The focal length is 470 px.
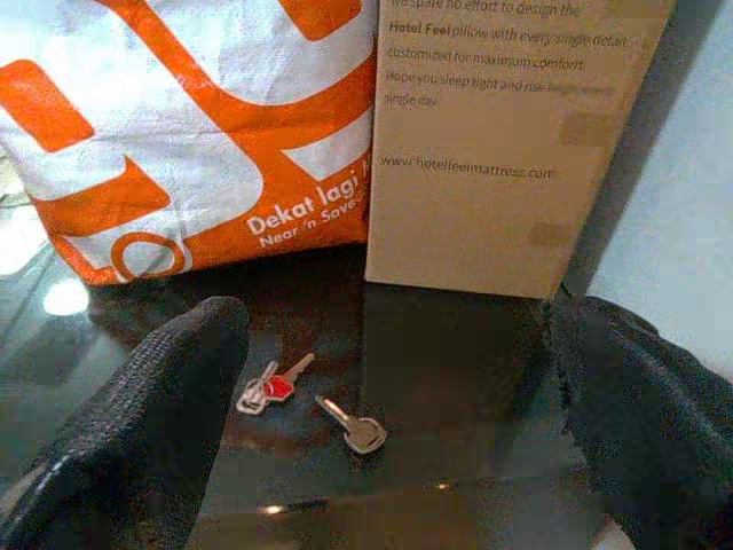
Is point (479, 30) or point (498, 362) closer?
point (479, 30)

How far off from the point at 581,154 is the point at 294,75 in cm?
20.6

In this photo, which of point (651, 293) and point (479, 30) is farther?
point (651, 293)

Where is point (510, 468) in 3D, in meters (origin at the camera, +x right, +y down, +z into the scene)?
(0.091, 0.125, 0.288)

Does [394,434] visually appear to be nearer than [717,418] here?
No

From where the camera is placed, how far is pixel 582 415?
8.9 centimetres

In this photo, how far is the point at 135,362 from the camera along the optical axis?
68mm

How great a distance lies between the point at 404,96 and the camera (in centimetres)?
30.9

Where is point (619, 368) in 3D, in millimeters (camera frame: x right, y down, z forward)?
(43, 17, 77)

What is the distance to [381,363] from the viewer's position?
348 millimetres

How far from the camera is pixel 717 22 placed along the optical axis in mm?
288

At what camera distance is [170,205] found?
351 millimetres

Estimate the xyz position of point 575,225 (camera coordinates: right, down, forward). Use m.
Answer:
(0.163, -0.035, 0.357)

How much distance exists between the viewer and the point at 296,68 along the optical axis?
0.31 m

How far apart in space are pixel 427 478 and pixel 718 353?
0.21 meters

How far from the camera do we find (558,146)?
0.32 m

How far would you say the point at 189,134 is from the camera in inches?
12.77

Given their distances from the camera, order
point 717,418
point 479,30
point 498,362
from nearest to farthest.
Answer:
point 717,418 < point 479,30 < point 498,362

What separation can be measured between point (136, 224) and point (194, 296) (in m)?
0.08

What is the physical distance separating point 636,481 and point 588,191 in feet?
1.01

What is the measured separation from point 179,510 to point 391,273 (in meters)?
0.34

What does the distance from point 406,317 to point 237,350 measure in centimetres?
29.8

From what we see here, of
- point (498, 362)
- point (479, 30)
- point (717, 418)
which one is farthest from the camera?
point (498, 362)
